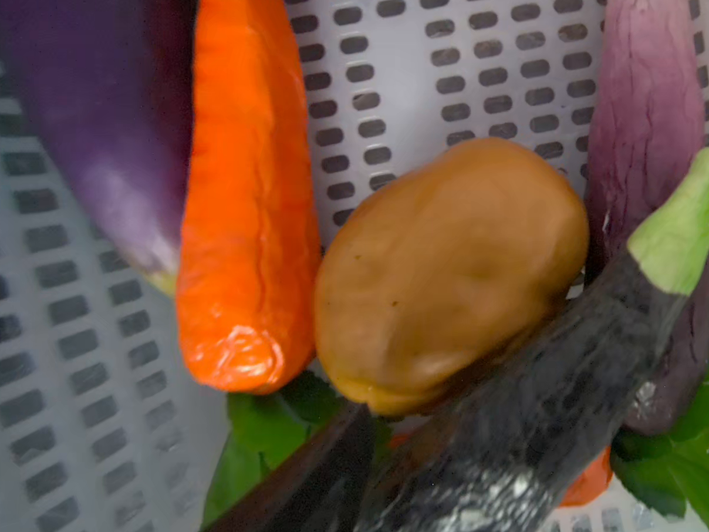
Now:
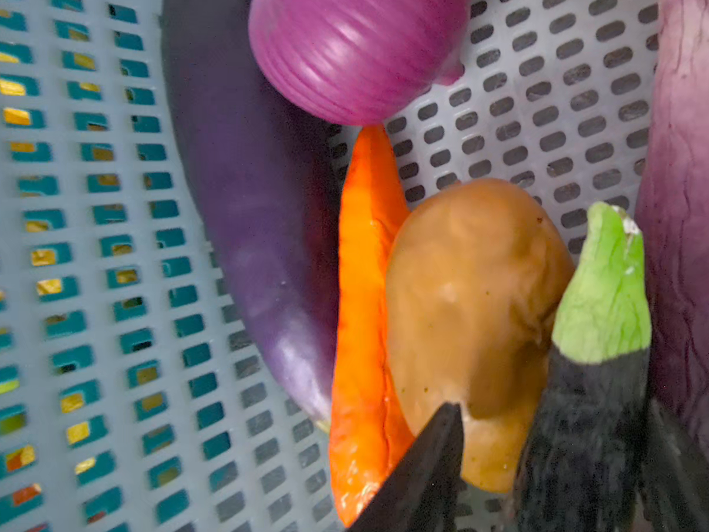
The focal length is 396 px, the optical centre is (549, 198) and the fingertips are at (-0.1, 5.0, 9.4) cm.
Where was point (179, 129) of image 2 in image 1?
out of view
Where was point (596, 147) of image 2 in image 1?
[522, 7]
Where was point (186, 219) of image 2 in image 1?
out of view
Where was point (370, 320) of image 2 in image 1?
[243, 148]
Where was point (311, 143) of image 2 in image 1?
out of view
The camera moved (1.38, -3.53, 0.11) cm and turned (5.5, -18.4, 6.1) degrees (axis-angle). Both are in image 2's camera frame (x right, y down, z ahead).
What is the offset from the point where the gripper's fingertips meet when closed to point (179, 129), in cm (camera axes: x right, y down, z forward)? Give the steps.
Same point in image 1: out of view, so can't triangulate
Estimated depth ≈ 14.6 cm
Right of the camera ≈ -13.7 cm
Down from the camera ≈ -2.4 cm
From the fingertips = (right, down, depth) - fingertips = (-13.7, -2.4, 14.6) - (-0.1, 5.0, 9.4) = (-13.6, -7.4, 5.2) cm
Would closing now pinch that exact spot? no
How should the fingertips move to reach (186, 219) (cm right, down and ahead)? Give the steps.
Same point in image 1: out of view, so can't triangulate
Estimated depth ≈ 15.0 cm
Right of the camera = (x - centre x) * depth / focal length = (186 - 549) * 15.0 / 396 = -13.8 cm
Down from the camera = (y - centre y) * depth / focal length = (219 - 198) * 15.0 / 396 = 0.8 cm
From the fingertips = (right, down, depth) - fingertips = (-13.8, 0.8, 15.0) - (-0.1, 5.0, 9.4) = (-13.7, -4.2, 5.6) cm
Would closing now pinch that exact spot? no
